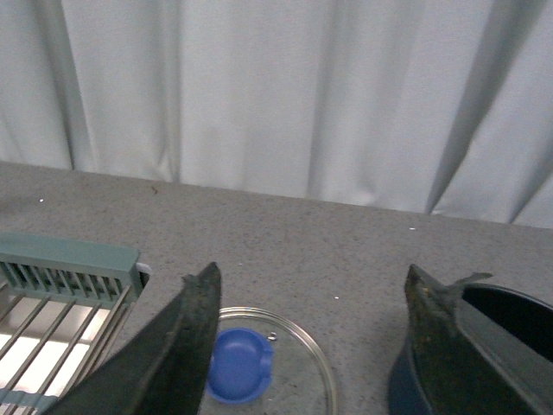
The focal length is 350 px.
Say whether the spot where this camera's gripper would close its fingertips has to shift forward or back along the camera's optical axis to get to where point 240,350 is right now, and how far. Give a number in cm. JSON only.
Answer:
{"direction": "forward", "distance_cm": 17.7}

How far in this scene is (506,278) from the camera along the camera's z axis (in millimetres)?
440

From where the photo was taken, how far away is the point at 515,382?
6.0 cm

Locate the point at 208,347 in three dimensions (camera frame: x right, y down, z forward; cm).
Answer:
(-1.8, 3.6, 9.1)

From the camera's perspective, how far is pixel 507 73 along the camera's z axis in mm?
397

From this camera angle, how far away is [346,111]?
1.544ft

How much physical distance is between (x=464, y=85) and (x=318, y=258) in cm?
27.7

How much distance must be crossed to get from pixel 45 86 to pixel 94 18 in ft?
0.48

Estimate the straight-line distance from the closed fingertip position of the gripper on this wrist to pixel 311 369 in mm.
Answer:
257

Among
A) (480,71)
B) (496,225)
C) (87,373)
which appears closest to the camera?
(87,373)

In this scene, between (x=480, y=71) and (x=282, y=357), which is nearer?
(x=282, y=357)

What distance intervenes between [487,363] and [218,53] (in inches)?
17.80

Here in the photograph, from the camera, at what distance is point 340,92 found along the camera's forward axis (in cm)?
45.8

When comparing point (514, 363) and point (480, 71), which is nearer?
point (514, 363)

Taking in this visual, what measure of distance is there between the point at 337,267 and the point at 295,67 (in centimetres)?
25.7

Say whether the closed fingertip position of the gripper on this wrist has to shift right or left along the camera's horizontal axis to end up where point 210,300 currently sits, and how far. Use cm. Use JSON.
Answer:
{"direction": "left", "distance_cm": 2.7}

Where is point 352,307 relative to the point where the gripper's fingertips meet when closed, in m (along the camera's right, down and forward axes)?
(0.075, 0.088, 0.285)

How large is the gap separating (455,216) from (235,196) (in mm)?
348

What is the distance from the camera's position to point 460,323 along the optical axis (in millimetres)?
74

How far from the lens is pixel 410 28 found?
1.294ft

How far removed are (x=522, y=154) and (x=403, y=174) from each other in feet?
0.52

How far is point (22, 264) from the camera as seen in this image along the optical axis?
1.423 feet

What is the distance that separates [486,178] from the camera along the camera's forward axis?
486mm

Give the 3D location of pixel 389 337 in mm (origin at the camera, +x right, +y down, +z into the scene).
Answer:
(118, 130, 358)

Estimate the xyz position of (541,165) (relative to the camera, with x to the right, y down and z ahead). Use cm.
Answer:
(37.4, -6.7, 48.1)

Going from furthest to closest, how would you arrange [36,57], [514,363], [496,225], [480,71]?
[496,225]
[36,57]
[480,71]
[514,363]

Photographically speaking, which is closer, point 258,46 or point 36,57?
point 258,46
